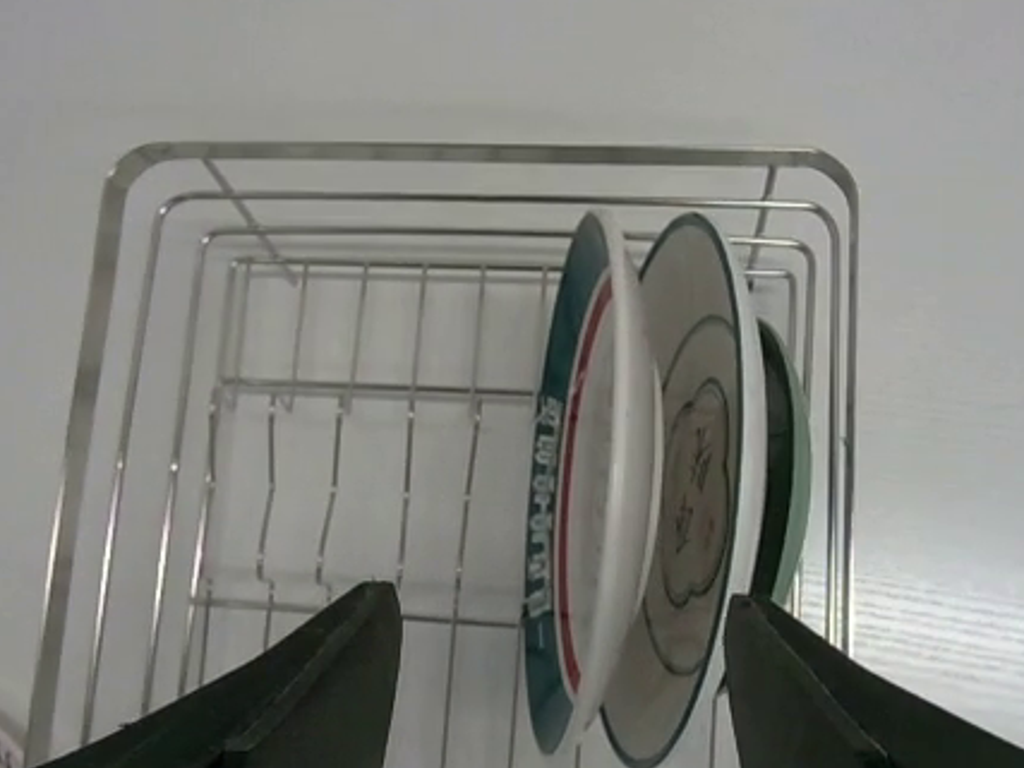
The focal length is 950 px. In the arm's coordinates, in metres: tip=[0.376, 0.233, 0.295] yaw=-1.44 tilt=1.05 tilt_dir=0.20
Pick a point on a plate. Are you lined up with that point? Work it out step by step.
Plate: at (598, 601)
Spot straight below the gripper: (614, 631)
Gap right in the image ~ -0.004 m
Gap up in the image ~ 0.009 m
Image right, in the arm's axes = (cos(yaw), sin(yaw)) = (cos(-1.44), sin(-1.44)) = (0.130, -0.991)
Image up, in the arm's axes = (-sin(yaw), cos(yaw)) = (0.991, 0.130)
Move = gap right * image right + gap up * image up = -0.004 * (0.130, -0.991) + 0.009 * (0.991, 0.130) = (0.008, 0.005) m
Goal = tip + move = (0.376, 0.233) + (0.008, 0.005) = (0.384, 0.238) m
Distance to move = sqrt(0.008**2 + 0.005**2) = 0.009 m
Lined up (within 0.02 m)? 0.009 < 0.02, so yes
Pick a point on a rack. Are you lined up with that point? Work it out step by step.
Rack: at (310, 380)
Spot straight below the gripper: (614, 631)
Gap right in the image ~ -0.167 m
Gap up in the image ~ 0.134 m
Image right, in the arm's axes = (cos(yaw), sin(yaw)) = (cos(-1.44), sin(-1.44)) = (0.130, -0.991)
Image up, in the arm's axes = (-sin(yaw), cos(yaw)) = (0.991, 0.130)
Move = gap right * image right + gap up * image up = -0.167 * (0.130, -0.991) + 0.134 * (0.991, 0.130) = (0.111, 0.183) m
Goal = tip + move = (0.376, 0.233) + (0.111, 0.183) = (0.487, 0.416) m
Distance to move = sqrt(0.111**2 + 0.183**2) = 0.214 m
Lined up (within 0.02 m)? 0.214 >= 0.02, so no
